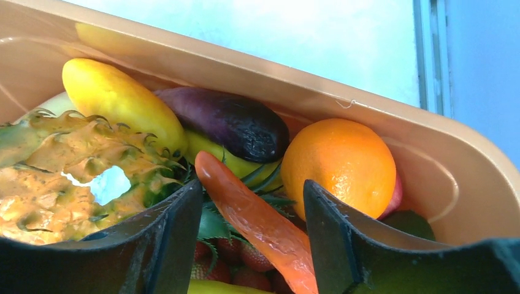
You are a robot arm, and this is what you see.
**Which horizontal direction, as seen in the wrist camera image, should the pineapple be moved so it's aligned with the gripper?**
right

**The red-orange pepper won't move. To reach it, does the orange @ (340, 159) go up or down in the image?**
down

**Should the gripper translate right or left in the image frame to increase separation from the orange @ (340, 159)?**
left

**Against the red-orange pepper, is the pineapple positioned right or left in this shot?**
left

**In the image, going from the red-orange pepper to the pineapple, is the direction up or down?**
up

